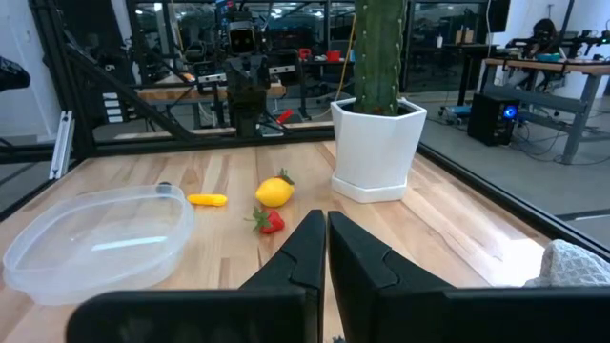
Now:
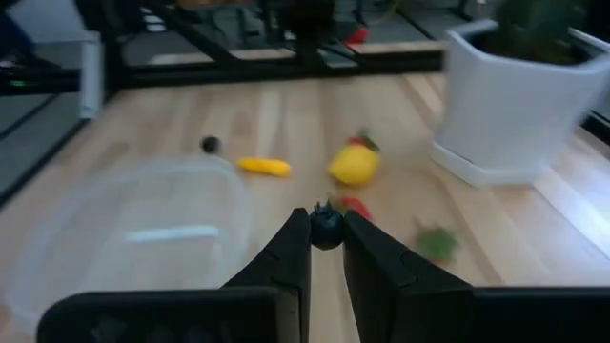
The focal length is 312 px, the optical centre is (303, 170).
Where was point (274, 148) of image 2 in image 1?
[216, 189]
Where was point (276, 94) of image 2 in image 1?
[220, 157]
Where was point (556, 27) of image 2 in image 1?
[387, 97]
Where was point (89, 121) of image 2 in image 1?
[55, 180]
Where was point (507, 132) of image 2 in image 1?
[371, 161]
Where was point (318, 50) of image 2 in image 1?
[255, 125]
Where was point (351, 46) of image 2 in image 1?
[281, 123]
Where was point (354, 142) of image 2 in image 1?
[275, 177]
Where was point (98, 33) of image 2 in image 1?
[71, 112]
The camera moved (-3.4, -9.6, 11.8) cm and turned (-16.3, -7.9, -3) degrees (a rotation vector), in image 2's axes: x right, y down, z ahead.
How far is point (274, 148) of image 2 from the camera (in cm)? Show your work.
Same point in image 1: (216, 189)
Lens distortion: small
Without the rotation = (216, 189) rotated by (16.3, 7.9, 3) degrees = (261, 96)
Shift in y = 96 − 148 = -52 px
Pixels from centre = 96 − 170 = -74 px
Depth = (focal length × move down − pixels from centre × move ahead) / shift = (312 × (-9.6) − (-74) × 11.8) / (-52) = (-2995.2 − (-873.2)) / (-52) = -2122 / (-52) = 40.8 cm
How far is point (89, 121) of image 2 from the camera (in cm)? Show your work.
Same point in image 1: (55, 180)
Lens distortion: small
Without the rotation = (55, 180) rotated by (16.3, 7.9, 3) degrees = (114, 81)
Shift in y = 81 − 121 = -40 px
Pixels from centre = 81 − 170 = -89 px
Depth = (focal length × move down − pixels from centre × move ahead) / shift = (312 × (-9.6) − (-89) × 11.8) / (-40) = (-2995.2 − (-1050.2)) / (-40) = -1945 / (-40) = 48.6 cm
